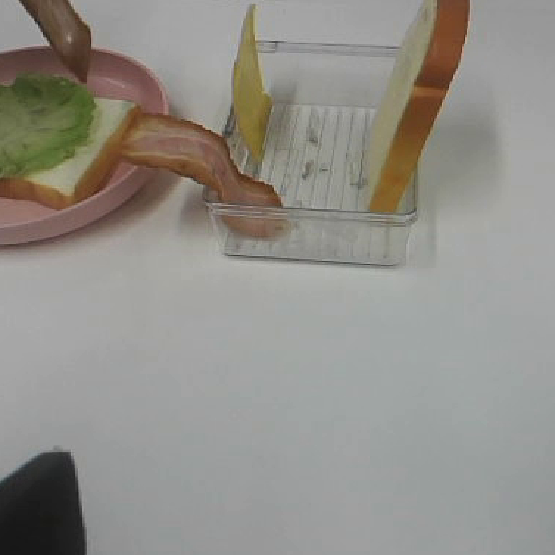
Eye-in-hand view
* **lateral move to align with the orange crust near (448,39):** right 3.0in
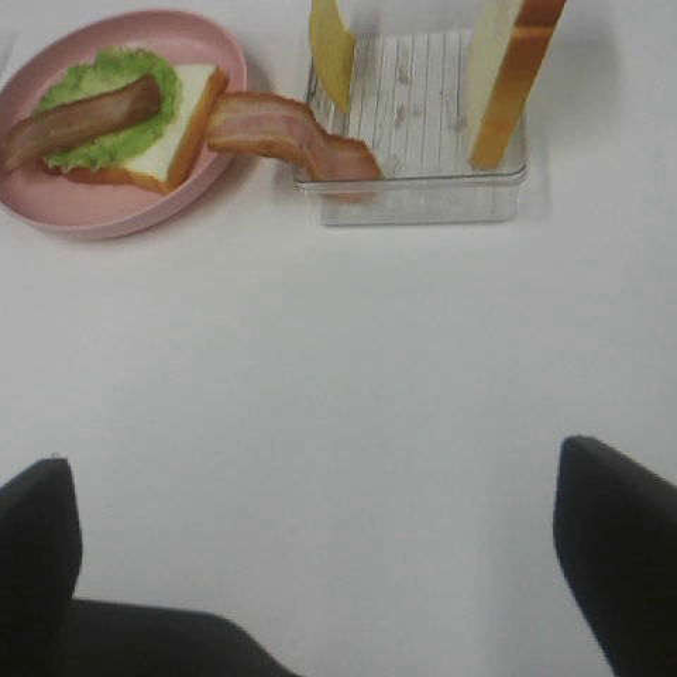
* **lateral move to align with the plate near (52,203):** left 6.6in
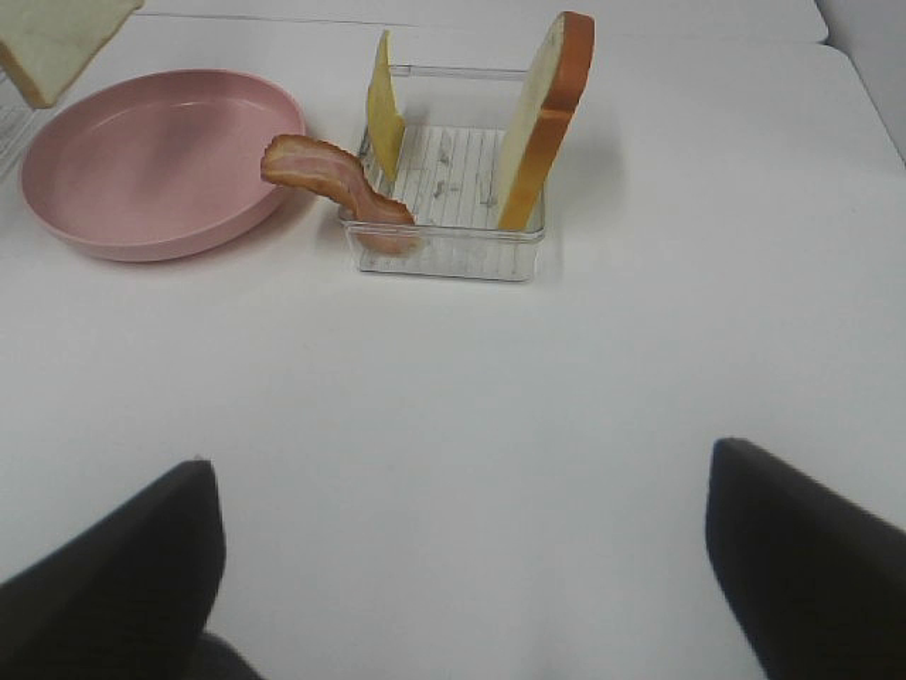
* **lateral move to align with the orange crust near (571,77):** right 2.9in
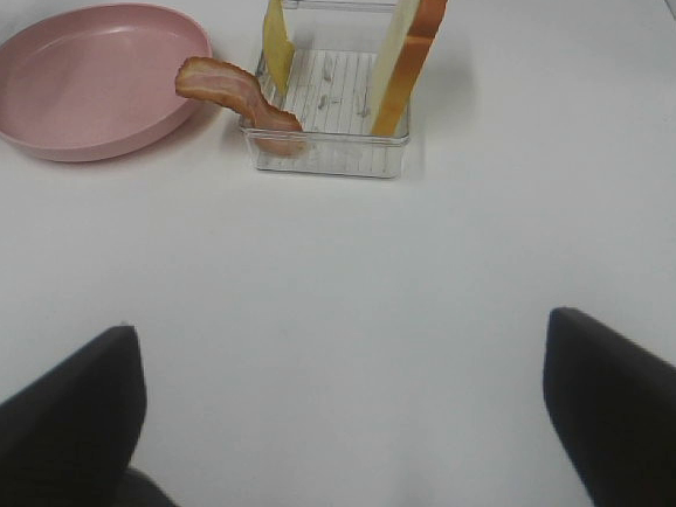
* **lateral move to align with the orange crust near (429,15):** right 2.8in
